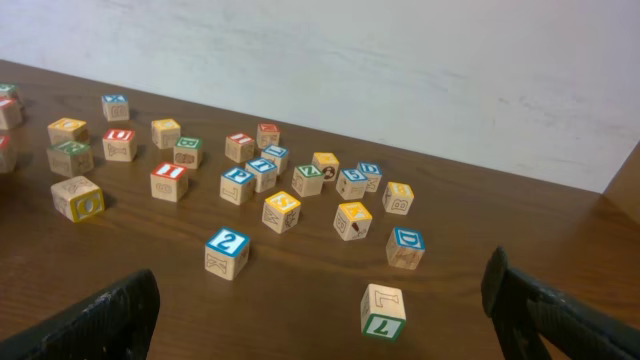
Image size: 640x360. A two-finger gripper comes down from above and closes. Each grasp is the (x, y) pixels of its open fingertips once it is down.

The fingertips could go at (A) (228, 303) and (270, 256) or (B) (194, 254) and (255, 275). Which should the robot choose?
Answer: B

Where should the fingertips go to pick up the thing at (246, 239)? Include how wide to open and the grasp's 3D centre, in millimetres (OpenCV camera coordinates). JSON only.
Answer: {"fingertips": [[203, 249], [252, 271]], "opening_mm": 52, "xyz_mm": [-83, 76, 302]}

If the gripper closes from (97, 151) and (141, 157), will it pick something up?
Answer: Yes

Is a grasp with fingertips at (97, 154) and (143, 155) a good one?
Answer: Yes

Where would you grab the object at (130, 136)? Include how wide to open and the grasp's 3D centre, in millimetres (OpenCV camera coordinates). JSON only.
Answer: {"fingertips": [[98, 149], [143, 154]], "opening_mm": 53, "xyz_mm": [-249, -33, 411]}

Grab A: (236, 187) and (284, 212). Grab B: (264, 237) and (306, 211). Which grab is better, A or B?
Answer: B

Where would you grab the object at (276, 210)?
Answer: [[255, 205], [307, 233]]

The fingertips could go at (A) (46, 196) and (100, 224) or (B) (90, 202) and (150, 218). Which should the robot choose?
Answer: A

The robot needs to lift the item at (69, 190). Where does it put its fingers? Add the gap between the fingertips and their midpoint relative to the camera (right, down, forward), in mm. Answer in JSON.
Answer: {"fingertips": [[45, 227], [108, 191]], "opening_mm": 68, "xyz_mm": [-235, 29, 318]}

